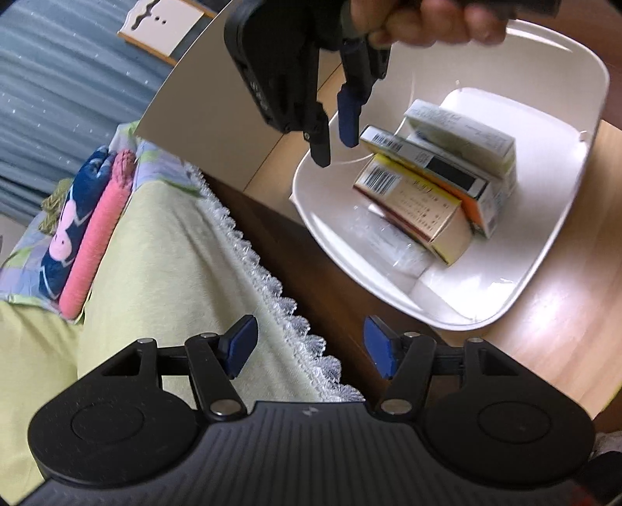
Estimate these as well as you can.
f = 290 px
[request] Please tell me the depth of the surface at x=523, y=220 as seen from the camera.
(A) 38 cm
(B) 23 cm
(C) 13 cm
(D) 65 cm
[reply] (B) 23 cm
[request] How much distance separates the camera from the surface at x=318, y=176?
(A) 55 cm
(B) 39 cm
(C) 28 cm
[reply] (C) 28 cm
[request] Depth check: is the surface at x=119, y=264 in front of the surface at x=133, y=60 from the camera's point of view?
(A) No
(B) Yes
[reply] (B) Yes
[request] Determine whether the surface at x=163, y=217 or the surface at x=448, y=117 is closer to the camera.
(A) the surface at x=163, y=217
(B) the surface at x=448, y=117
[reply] (B) the surface at x=448, y=117
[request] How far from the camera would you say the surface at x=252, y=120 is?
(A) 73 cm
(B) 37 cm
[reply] (B) 37 cm
